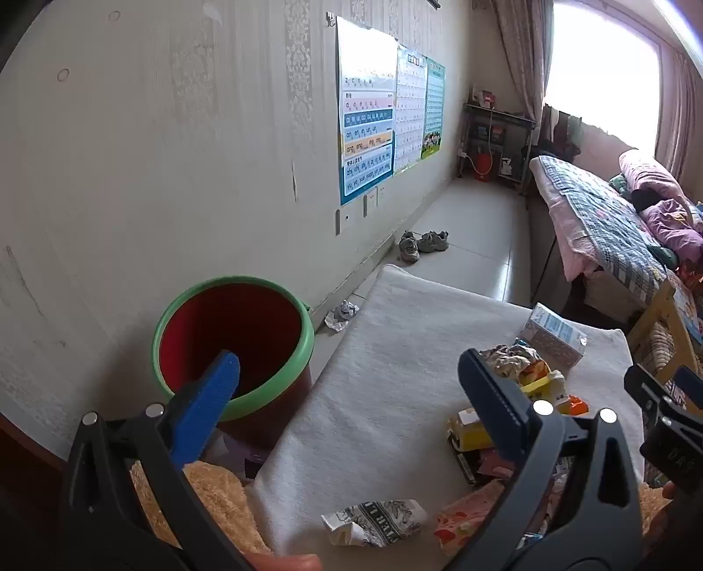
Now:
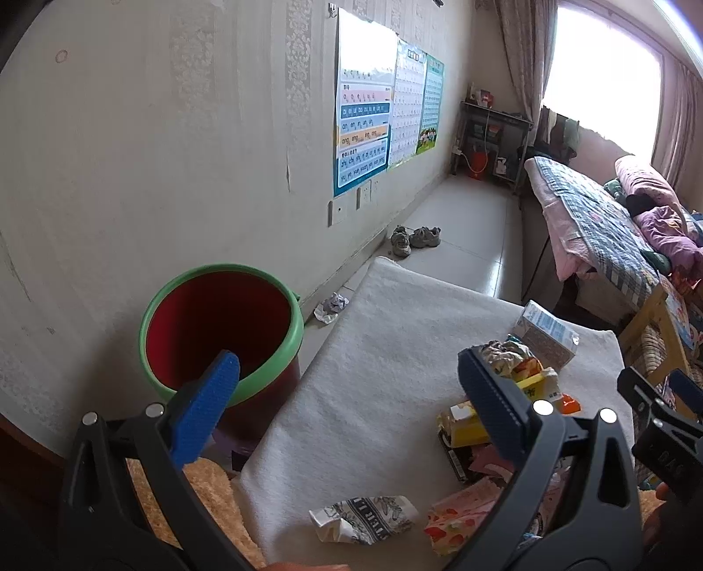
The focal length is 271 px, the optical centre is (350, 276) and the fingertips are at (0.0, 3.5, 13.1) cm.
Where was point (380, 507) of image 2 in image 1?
[390, 511]
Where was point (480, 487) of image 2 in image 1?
[489, 490]
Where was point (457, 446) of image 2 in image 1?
[466, 450]
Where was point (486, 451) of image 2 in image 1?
[493, 454]
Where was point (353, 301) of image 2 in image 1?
[363, 310]
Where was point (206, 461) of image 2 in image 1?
[220, 469]
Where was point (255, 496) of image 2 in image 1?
[267, 502]
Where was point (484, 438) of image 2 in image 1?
[489, 440]
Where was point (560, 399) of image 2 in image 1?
[568, 401]
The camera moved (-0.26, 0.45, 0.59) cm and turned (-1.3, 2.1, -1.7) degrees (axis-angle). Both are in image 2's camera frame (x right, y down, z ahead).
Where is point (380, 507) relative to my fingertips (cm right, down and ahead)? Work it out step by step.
Match in image 1: (390, 511)
Lens distortion: too large to triangulate
Depth by eye ≈ 17.6 cm
Right of the camera ≈ 2.7 cm
Down from the camera ≈ 21.0 cm
From the fingertips = (right, down, depth) - fingertips = (2.7, 21.0, 17.6) - (0.0, 3.5, 13.1) = (2.7, 17.5, 4.5) cm
Is that point where the fingertips would close? no
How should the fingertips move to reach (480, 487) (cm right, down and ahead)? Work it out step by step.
Match in image 1: (489, 490)
Lens distortion: too large to triangulate
Depth by eye ≈ 16.6 cm
Right of the camera ≈ 11.8 cm
Down from the camera ≈ 19.1 cm
From the fingertips = (right, down, depth) - fingertips = (11.8, 19.1, 16.6) - (0.0, 3.5, 13.1) = (11.8, 15.6, 3.5) cm
Is that point where the fingertips would close? no
